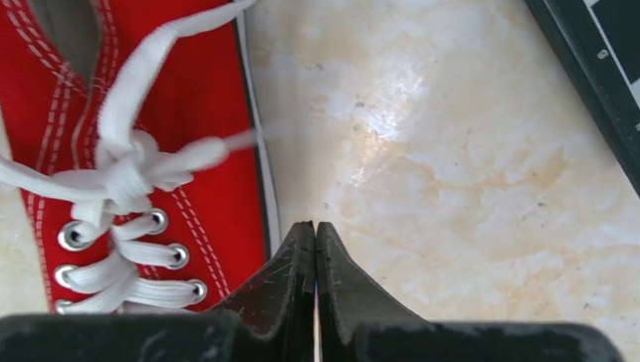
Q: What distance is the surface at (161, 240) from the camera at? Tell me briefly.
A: About 6.2 inches.
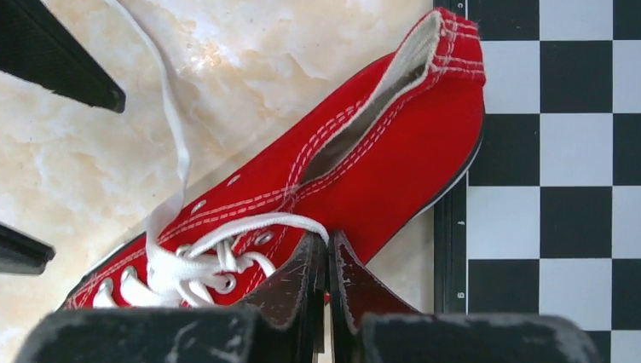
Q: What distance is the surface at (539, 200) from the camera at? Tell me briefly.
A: About 6.9 inches.
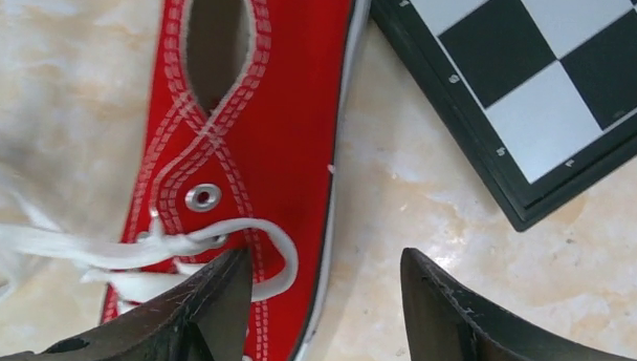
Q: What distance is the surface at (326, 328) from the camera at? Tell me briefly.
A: About 8.5 inches.
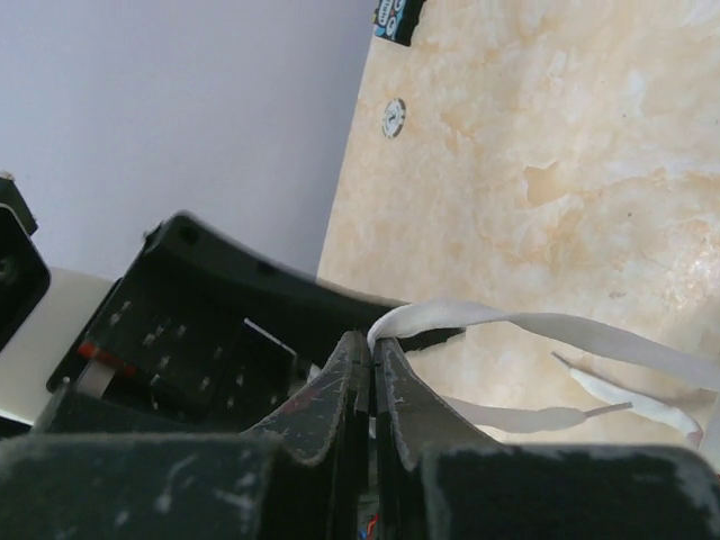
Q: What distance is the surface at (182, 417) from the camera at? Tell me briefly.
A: About 7.0 inches.
